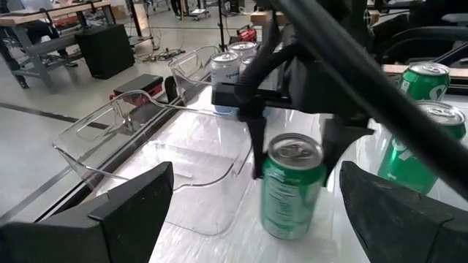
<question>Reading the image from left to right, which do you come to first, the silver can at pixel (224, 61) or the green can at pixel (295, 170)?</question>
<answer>the silver can</answer>
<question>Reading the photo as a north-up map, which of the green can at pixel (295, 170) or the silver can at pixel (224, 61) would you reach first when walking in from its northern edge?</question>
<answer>the silver can</answer>
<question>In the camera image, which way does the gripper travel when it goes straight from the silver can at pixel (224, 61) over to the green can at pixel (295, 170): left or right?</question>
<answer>right</answer>
